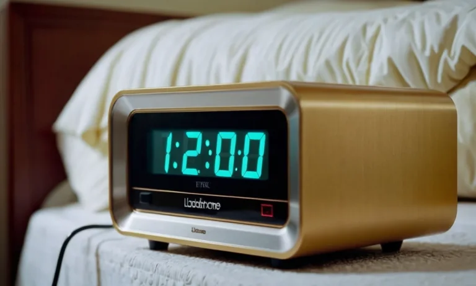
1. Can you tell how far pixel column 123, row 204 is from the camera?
About 91.3 cm.
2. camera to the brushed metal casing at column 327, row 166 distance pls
75.2 cm.
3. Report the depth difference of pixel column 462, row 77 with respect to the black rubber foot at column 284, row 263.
Approximately 21.6 cm.
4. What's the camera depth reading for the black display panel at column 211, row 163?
The black display panel at column 211, row 163 sits about 83.7 cm away.
